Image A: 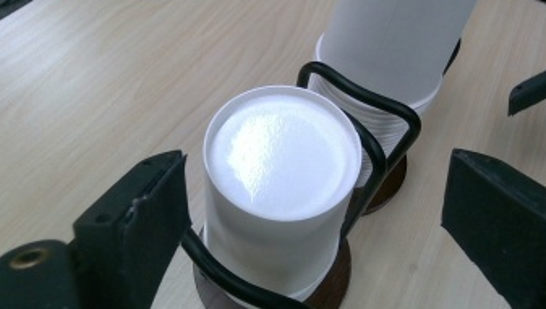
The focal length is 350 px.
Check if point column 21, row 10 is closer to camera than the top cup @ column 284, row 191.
no
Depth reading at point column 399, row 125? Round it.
0.20 m
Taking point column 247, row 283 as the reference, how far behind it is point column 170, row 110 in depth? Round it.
0.19 m
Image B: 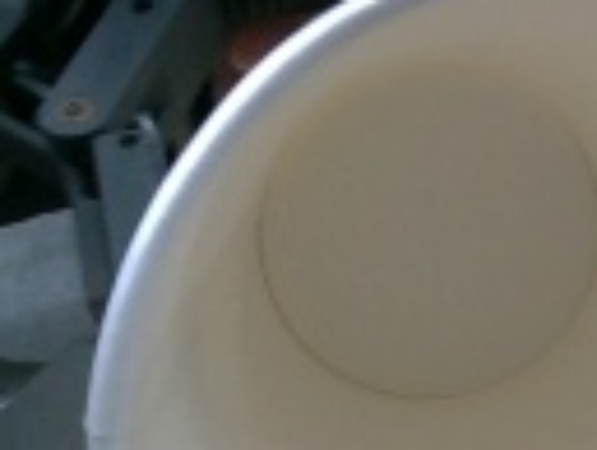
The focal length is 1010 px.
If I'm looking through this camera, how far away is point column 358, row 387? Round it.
0.14 m
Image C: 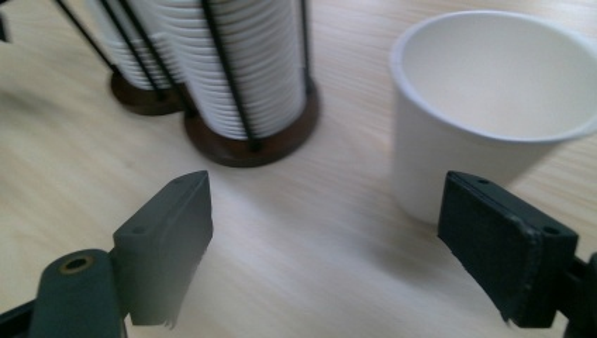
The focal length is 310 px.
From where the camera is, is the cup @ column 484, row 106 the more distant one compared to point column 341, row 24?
no
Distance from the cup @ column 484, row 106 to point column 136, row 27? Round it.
0.19 m
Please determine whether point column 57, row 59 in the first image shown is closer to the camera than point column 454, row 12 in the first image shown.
no
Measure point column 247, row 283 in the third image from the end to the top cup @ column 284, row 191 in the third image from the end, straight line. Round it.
0.04 m
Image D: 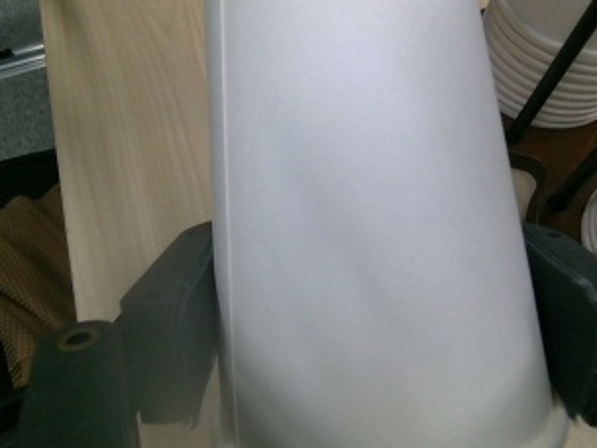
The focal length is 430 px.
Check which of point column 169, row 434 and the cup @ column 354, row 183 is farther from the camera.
point column 169, row 434
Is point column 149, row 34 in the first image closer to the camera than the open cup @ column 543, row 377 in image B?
no
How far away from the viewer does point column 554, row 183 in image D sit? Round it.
0.18 m
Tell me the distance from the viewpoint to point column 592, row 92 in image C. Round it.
0.12 m
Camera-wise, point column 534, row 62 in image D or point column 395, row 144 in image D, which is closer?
point column 395, row 144 in image D
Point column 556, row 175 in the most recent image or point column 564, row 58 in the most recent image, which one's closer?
point column 564, row 58 in the most recent image
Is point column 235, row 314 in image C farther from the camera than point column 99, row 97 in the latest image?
no
